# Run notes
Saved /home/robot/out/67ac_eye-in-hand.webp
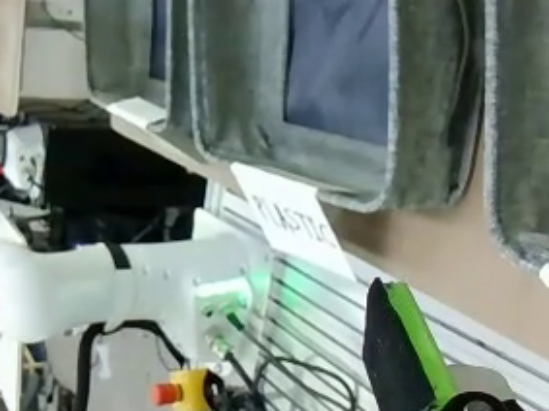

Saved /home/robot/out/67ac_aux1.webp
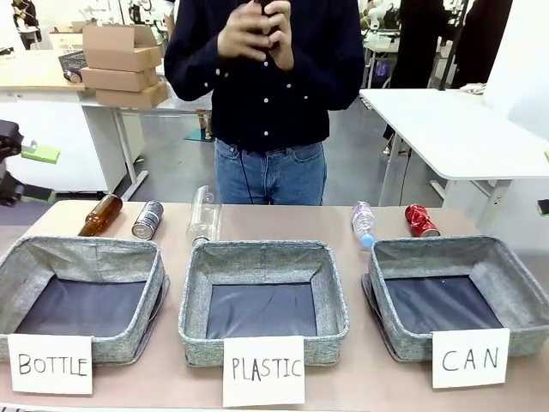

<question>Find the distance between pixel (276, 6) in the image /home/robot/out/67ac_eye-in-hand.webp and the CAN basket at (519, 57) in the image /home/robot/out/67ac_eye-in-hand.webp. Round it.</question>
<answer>0.4m</answer>
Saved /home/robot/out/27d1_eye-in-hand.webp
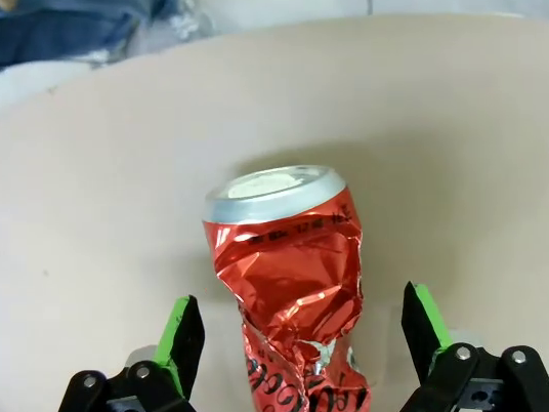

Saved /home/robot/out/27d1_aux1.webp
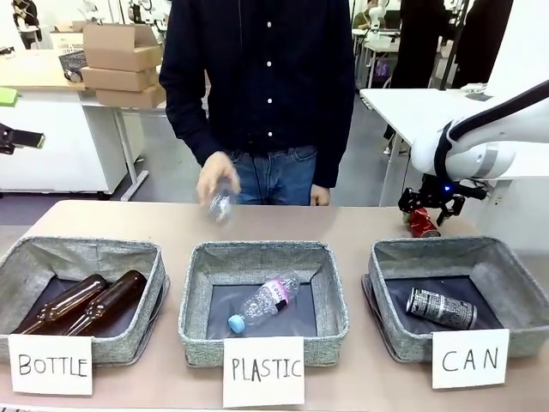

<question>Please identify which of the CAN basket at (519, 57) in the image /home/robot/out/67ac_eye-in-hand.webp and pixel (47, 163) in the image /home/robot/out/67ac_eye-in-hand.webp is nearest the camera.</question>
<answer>the CAN basket at (519, 57) in the image /home/robot/out/67ac_eye-in-hand.webp</answer>
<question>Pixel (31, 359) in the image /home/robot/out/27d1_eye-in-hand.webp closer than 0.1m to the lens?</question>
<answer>no</answer>
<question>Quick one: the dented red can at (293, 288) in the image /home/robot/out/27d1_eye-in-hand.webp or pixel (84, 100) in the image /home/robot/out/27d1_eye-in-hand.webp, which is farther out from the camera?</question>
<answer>pixel (84, 100) in the image /home/robot/out/27d1_eye-in-hand.webp</answer>
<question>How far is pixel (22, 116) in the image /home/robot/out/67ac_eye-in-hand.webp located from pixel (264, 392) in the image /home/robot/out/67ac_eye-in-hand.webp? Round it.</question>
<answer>1.4m</answer>
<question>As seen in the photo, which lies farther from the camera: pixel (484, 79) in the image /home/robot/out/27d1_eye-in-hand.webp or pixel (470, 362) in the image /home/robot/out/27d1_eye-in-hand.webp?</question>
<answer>pixel (484, 79) in the image /home/robot/out/27d1_eye-in-hand.webp</answer>
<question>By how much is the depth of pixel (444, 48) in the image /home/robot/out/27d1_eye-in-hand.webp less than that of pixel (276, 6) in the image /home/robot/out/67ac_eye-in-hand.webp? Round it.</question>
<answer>0.6m</answer>
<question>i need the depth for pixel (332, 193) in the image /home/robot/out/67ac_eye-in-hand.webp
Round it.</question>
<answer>0.5m</answer>
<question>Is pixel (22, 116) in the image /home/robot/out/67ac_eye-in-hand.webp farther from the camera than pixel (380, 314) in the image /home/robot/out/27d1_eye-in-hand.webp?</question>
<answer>yes</answer>
